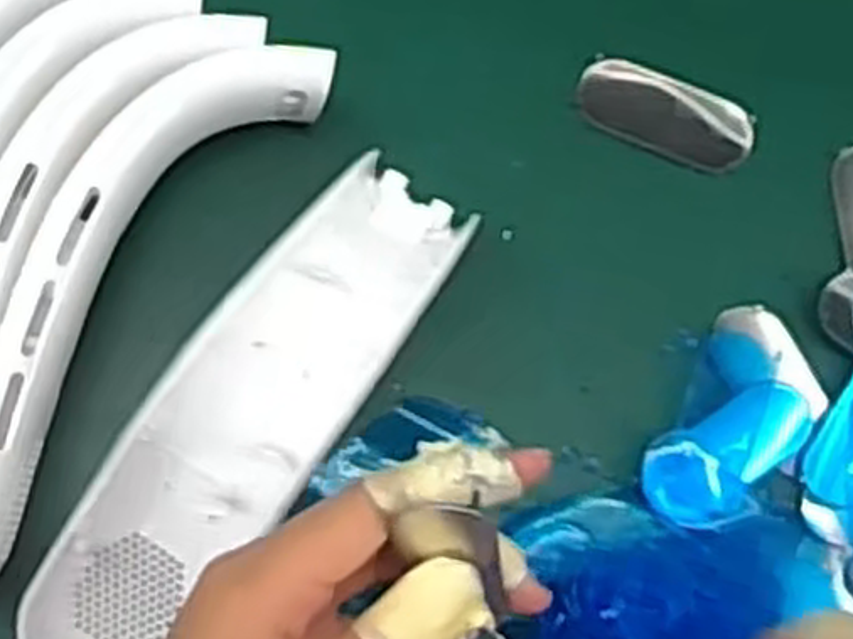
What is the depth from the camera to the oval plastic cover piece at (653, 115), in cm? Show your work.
Edge pixels: (579, 77), (752, 151)
True span parallel to the image plane ≈ 6.3 cm
Span in the image = √((752 − 579)² + (151 − 77)²) = 188 px
Focal length ≈ 1250 px
Distance = focal length × true span / span in the image = 1250 × 6.3 / 188 = 41.9 cm
